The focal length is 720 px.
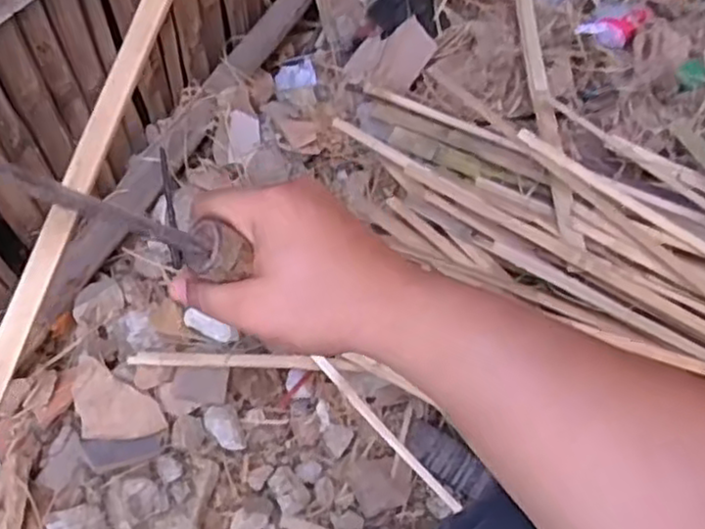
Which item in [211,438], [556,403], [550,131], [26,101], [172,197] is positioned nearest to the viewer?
[556,403]

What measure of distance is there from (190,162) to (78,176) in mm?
592

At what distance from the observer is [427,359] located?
33.7cm

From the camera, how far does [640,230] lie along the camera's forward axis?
2.779 feet

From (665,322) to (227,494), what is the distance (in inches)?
19.46

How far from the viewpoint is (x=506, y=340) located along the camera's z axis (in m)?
0.34

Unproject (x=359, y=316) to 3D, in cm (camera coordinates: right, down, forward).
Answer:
(0.2, 2.5, 34.3)

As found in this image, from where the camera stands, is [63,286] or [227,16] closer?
[63,286]

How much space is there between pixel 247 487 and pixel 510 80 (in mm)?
650

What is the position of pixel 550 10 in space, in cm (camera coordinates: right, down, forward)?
(27.3, -36.0, 108.7)

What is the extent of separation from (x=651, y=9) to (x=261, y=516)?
887 millimetres

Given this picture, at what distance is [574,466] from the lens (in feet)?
1.02

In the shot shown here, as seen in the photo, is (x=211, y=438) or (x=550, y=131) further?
(x=550, y=131)

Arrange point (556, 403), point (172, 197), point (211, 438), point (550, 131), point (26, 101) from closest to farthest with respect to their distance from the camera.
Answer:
point (556, 403) < point (26, 101) < point (211, 438) < point (172, 197) < point (550, 131)

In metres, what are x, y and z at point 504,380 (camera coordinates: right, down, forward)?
(0.064, 0.051, 0.325)

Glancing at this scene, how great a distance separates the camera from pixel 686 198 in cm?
90.1

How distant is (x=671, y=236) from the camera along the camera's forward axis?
85.8 centimetres

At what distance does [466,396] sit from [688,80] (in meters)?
0.84

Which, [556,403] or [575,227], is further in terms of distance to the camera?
[575,227]

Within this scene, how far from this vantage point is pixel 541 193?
0.89 m

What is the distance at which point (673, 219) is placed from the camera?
0.88 m

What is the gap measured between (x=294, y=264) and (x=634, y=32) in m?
0.85

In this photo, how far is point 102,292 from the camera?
0.77 m
